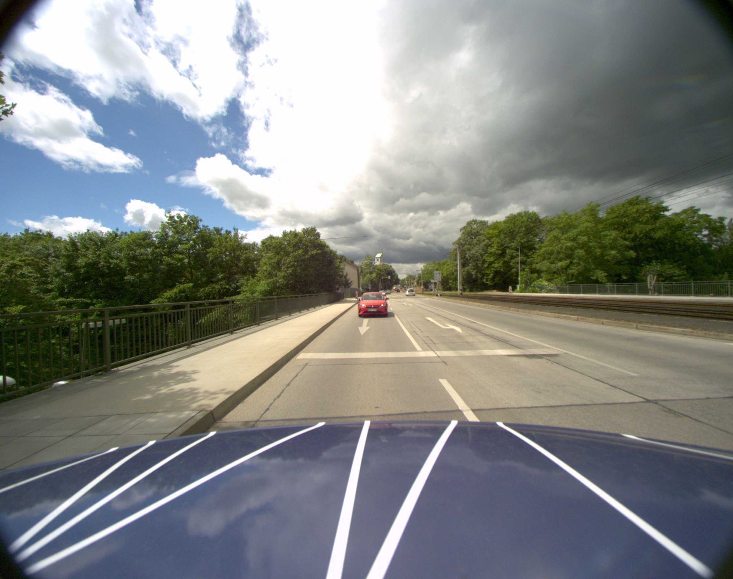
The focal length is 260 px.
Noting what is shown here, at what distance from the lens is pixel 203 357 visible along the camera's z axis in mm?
6328

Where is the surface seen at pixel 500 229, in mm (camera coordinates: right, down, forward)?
(29943, -14289, 58338)

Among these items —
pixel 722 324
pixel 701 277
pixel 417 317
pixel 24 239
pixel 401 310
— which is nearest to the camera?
pixel 722 324

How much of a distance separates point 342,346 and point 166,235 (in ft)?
111

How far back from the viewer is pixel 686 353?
6.06m

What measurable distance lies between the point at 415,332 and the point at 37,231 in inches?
1943

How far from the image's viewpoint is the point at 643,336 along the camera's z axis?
796cm

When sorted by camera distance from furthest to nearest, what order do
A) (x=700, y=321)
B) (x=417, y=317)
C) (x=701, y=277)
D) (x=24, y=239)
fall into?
(x=701, y=277)
(x=24, y=239)
(x=417, y=317)
(x=700, y=321)

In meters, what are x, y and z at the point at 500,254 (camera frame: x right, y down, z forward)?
(30.61, -8.64, 59.49)

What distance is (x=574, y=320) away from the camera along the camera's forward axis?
11054 mm

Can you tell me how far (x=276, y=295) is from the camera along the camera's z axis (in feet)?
88.3

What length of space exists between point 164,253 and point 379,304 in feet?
94.9

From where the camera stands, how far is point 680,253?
3574 centimetres

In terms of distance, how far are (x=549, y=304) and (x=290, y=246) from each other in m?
25.9

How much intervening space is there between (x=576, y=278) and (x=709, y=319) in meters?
34.9

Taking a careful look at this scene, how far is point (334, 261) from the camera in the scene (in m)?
33.4

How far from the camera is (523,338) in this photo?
8421 millimetres

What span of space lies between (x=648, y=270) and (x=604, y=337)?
115 ft

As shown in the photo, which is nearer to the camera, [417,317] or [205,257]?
[417,317]

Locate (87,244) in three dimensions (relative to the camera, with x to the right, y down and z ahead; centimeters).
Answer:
(-3070, -523, 2820)

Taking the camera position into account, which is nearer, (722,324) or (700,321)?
(722,324)

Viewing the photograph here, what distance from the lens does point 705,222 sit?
3680 cm

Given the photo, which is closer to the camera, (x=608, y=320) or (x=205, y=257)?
(x=608, y=320)
